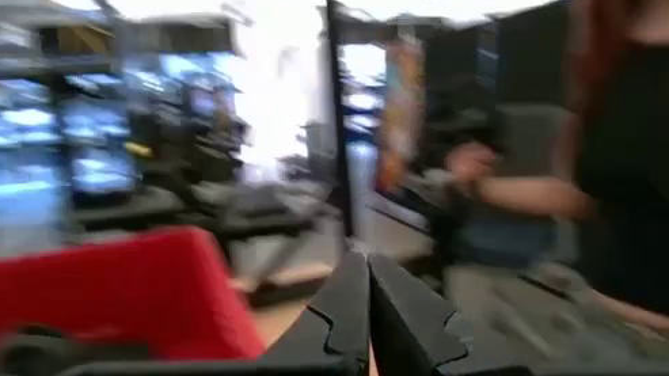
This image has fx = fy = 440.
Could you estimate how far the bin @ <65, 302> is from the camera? ~66.4 cm.
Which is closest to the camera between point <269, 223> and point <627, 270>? Point <627, 270>.
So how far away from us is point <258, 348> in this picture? ~37.5 cm.
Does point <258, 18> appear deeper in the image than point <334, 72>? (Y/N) Y.
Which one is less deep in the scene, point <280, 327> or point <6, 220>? Point <280, 327>.
